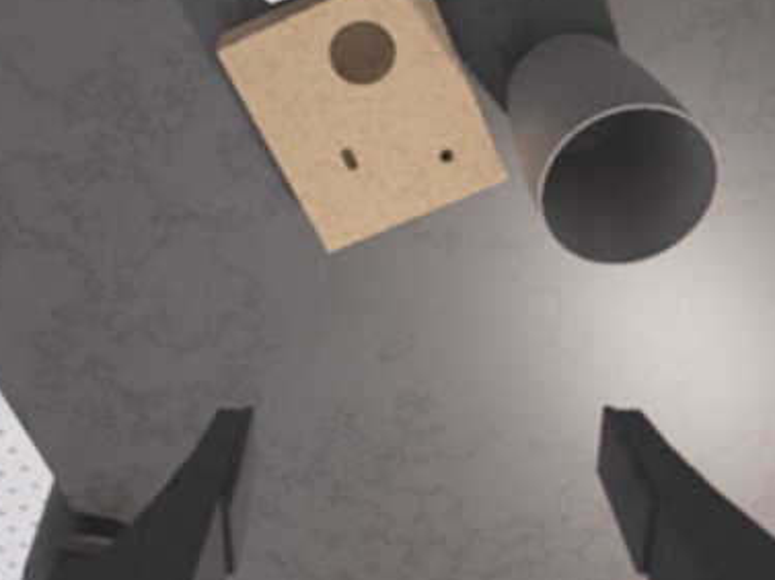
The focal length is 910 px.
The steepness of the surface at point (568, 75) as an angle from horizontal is 87 degrees.
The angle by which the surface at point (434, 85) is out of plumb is 90 degrees.
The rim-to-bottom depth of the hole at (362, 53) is 1 inch.
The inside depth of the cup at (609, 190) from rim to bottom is 4 inches.
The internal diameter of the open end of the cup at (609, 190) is 3 inches.
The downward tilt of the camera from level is 56 degrees.
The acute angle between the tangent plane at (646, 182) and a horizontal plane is 87 degrees.
